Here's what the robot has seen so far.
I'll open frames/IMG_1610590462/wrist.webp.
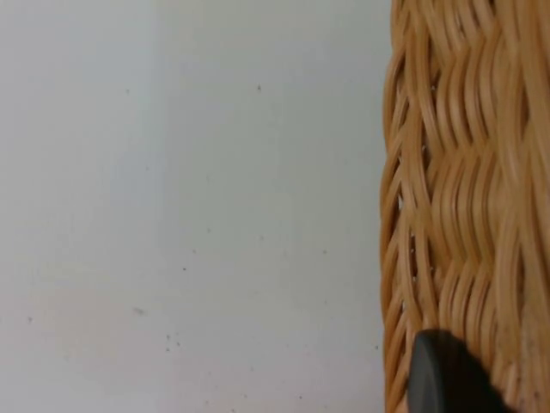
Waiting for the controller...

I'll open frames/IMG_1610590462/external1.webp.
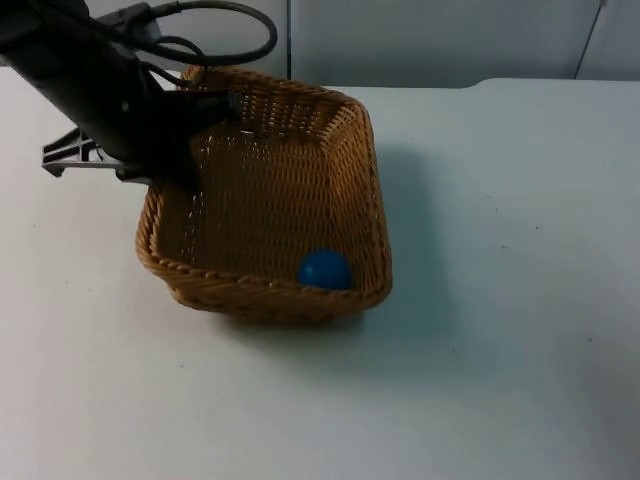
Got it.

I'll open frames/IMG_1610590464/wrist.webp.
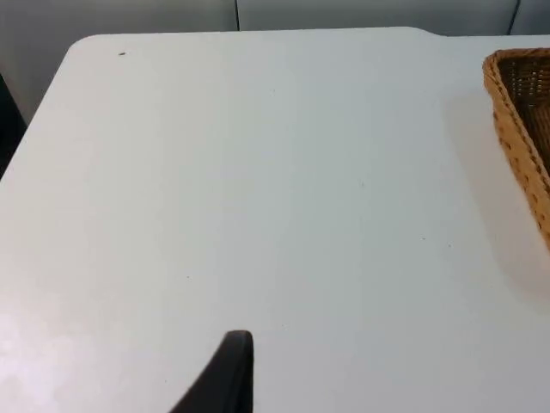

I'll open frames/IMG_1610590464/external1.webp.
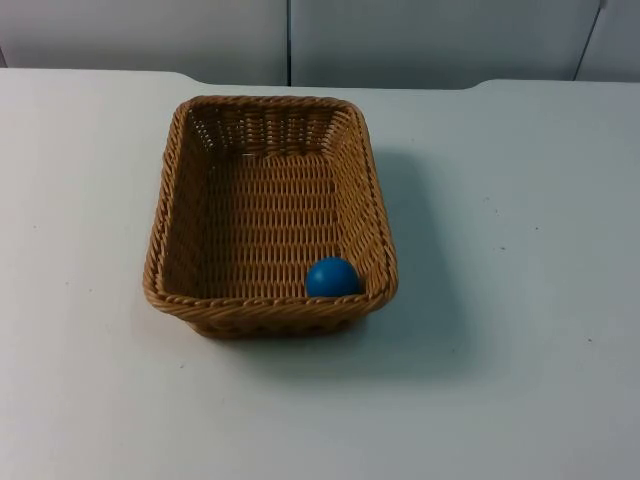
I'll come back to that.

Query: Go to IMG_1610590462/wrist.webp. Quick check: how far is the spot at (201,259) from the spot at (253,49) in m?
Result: 0.071 m
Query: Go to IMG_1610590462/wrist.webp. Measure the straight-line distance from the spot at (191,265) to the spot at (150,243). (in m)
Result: 0.014 m
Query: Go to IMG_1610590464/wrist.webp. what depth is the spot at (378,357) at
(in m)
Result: 0.414 m
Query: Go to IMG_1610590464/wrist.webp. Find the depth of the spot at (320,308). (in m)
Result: 0.444 m
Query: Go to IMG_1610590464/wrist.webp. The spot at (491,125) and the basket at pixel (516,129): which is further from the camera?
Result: The spot at (491,125)
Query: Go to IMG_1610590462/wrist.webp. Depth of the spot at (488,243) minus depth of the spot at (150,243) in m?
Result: -0.058 m
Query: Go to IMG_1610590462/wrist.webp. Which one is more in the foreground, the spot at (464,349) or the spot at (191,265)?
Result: The spot at (464,349)
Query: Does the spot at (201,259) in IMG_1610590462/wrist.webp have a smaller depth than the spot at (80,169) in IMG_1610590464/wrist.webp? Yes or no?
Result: Yes
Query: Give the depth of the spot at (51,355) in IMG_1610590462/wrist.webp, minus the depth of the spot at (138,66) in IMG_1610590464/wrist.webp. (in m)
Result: -0.554 m
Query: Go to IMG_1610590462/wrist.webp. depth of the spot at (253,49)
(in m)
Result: 0.174 m
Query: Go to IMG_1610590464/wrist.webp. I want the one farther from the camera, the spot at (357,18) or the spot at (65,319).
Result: The spot at (357,18)
